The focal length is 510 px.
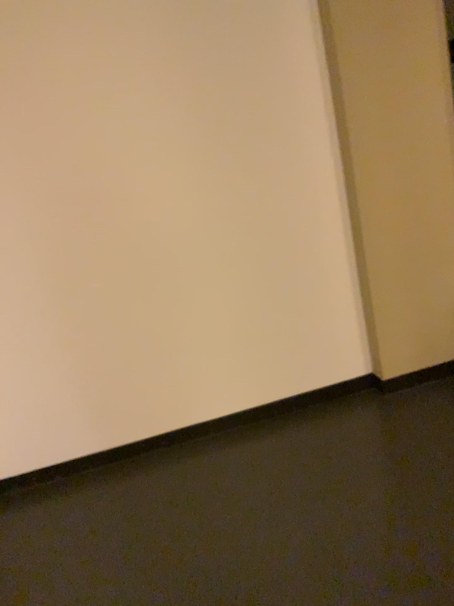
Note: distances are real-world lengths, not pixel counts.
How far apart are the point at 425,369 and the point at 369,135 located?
139 cm

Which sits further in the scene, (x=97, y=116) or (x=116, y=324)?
(x=116, y=324)

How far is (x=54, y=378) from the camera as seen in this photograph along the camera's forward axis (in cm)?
266

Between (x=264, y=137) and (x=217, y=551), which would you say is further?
(x=264, y=137)

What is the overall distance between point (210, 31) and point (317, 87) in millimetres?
607

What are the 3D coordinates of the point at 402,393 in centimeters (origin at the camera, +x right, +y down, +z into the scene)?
(100, 55, 289)

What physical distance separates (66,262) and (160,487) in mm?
1207

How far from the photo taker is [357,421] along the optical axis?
2707mm

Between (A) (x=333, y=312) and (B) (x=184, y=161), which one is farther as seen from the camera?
(A) (x=333, y=312)

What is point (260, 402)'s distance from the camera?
294cm

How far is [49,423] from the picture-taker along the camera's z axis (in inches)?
107

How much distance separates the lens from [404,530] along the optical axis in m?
1.91

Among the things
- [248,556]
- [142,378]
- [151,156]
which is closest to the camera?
[248,556]

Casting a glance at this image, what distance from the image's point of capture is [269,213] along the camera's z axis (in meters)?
2.71

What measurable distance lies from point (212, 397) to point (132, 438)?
498 mm

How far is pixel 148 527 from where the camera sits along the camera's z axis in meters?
2.23

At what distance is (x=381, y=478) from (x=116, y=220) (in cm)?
173

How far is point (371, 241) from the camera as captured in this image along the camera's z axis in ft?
8.94

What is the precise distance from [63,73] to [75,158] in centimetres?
38

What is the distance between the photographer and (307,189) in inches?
107

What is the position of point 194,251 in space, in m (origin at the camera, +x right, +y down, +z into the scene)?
(-0.17, -0.24, 2.67)

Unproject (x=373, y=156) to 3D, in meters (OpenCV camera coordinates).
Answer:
(0.76, -0.72, 2.63)

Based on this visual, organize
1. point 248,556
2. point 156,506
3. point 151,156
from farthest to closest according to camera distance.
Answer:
point 151,156 > point 156,506 > point 248,556
